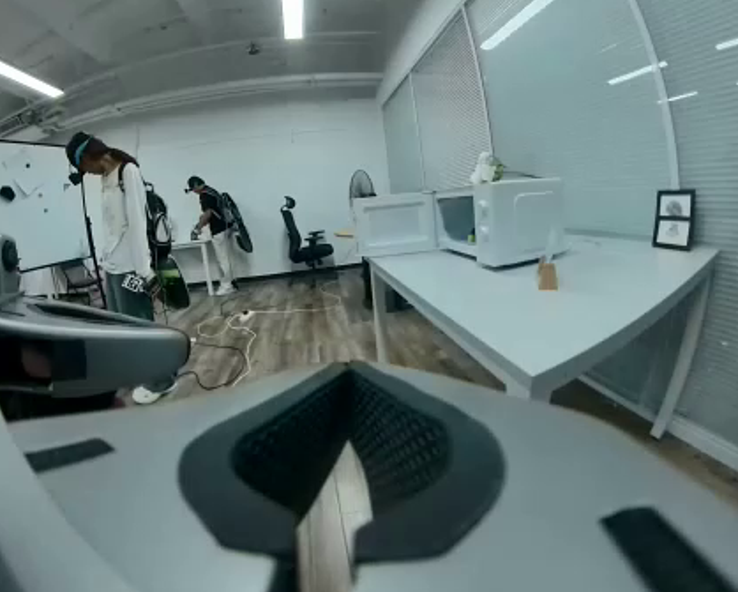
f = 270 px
Q1. Check whether the microwave seen at x=502, y=221 lies at a greater depth than the spot at pixel x=221, y=232.
A1. nope

Q2. Pick the nearer of the spot at pixel x=366, y=124 and the spot at pixel x=415, y=149.
A2. the spot at pixel x=415, y=149

Q3. Tell me how far into the scene the spot at pixel x=122, y=85 sits, measured from the camera. Measure in feet.
A3. about 7.1 ft

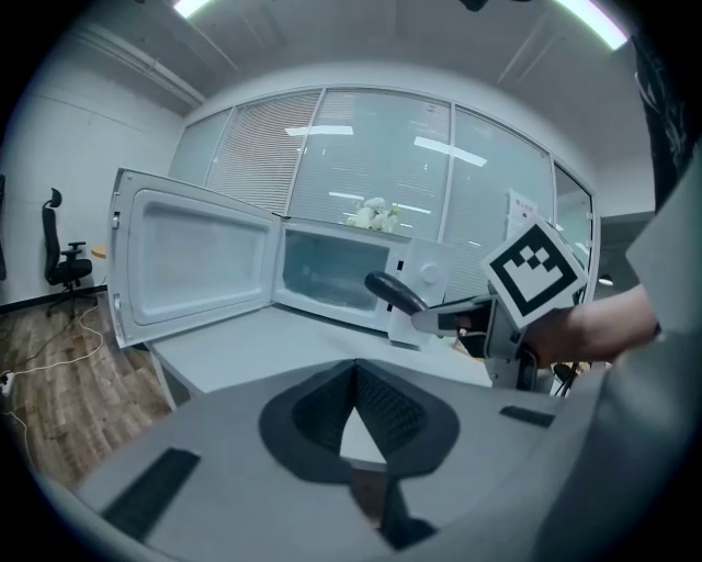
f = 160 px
Q4. Check whether the eggplant seen at x=394, y=291 lies at a greater depth than the spot at pixel x=408, y=200.
A4. nope

Q5. Pick the nearer of the spot at pixel x=289, y=211 and the spot at pixel x=263, y=336.
A5. the spot at pixel x=263, y=336

Q6. Tell me how far into the scene the spot at pixel x=433, y=236 sits, measured from the camera. Measure in feet.
A6. about 3.3 ft

